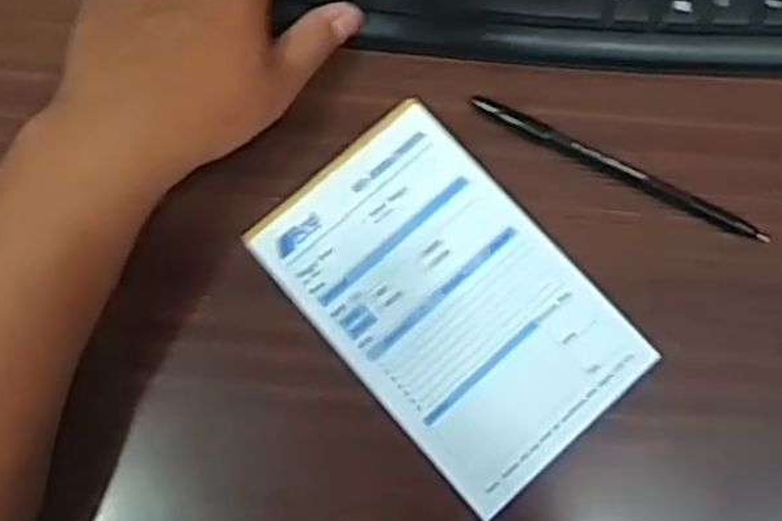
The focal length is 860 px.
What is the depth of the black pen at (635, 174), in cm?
40.9
